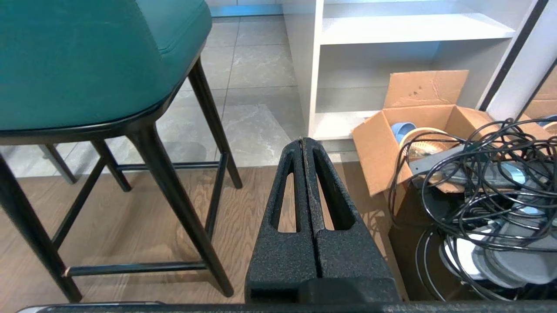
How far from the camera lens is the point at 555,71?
0.721m

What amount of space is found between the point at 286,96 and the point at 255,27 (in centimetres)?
105.9

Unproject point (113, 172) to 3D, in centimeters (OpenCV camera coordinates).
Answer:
(-53.9, 5.2, 90.6)

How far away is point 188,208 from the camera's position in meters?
0.538

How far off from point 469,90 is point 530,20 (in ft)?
0.837

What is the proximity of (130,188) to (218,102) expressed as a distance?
1.989 feet

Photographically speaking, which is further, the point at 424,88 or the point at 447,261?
the point at 424,88

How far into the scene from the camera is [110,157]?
2.832 ft

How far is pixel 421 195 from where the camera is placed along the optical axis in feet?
1.852

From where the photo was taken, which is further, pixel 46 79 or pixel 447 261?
pixel 447 261

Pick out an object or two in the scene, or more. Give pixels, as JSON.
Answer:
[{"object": "cardboard box", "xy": [419, 122]}]

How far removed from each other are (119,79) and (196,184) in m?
0.724

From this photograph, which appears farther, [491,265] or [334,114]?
[334,114]

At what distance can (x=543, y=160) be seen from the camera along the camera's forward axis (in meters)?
0.574

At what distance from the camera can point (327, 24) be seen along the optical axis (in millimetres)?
848

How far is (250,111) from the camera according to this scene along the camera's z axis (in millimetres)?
1351

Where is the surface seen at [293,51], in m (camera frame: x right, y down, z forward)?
(0.075, -0.558, 1.476)

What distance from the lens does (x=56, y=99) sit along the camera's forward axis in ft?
1.008
